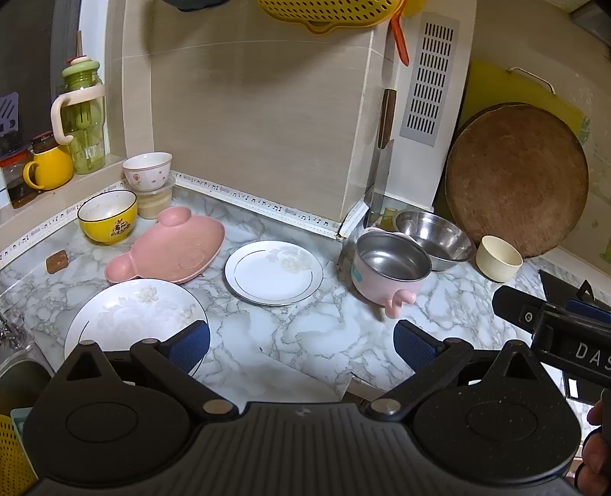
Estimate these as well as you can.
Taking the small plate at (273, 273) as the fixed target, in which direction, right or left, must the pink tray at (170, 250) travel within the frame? right
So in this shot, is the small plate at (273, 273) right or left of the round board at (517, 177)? left
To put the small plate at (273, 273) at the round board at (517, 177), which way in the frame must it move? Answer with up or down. up
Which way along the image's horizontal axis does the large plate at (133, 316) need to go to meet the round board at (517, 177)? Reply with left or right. right
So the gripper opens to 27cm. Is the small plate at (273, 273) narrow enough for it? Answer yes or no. yes
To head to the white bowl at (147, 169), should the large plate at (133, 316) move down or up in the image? up
